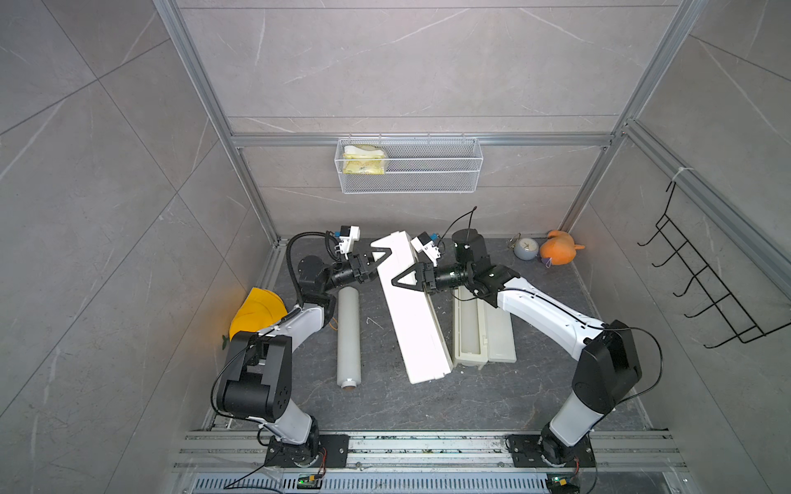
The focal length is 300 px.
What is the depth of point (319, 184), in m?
1.07
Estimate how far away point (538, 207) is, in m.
1.16
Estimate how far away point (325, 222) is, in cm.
120.4
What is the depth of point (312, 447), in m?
0.67
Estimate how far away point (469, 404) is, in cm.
82.6
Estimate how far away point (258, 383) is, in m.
0.47
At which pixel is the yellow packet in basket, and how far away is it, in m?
(370, 160), 0.883 m
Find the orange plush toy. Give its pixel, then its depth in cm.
(560, 247), 109.0 cm
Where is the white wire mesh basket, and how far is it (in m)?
(379, 166), 0.878 m
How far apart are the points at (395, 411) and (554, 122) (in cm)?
96.3
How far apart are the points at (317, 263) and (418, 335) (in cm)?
27.3
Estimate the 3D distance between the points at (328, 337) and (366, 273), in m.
0.38
